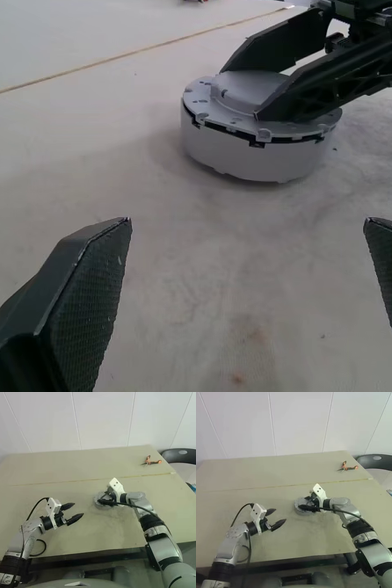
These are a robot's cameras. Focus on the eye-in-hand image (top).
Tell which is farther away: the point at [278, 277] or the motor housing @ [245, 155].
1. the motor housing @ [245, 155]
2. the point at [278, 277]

1

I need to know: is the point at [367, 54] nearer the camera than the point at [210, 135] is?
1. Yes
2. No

1

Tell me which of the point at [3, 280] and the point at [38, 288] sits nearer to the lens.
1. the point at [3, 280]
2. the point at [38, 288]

2

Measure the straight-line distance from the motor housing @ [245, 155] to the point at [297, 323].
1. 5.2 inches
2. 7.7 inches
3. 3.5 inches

3

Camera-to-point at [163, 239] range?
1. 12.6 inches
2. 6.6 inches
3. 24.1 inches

2

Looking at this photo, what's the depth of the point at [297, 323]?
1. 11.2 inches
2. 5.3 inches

2

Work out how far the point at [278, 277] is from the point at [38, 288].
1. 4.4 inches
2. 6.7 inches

1

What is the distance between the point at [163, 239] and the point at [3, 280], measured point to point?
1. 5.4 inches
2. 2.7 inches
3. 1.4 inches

2

